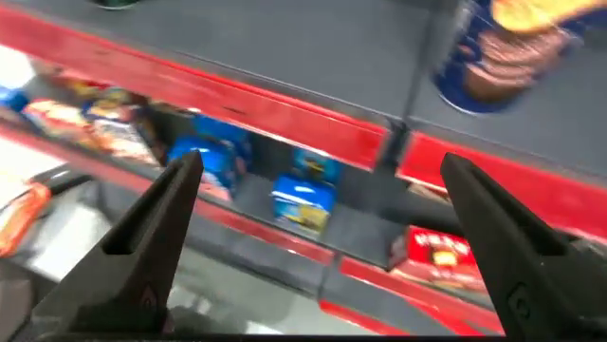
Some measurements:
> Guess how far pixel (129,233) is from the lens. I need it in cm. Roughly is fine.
Around 8 cm.
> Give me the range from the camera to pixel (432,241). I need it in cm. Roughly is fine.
Around 48 cm.
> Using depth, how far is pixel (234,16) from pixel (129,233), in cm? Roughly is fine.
Around 26 cm.
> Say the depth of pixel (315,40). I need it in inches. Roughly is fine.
Around 11 in.
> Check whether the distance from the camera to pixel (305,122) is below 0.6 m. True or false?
True.
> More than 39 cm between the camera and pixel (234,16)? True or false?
False.
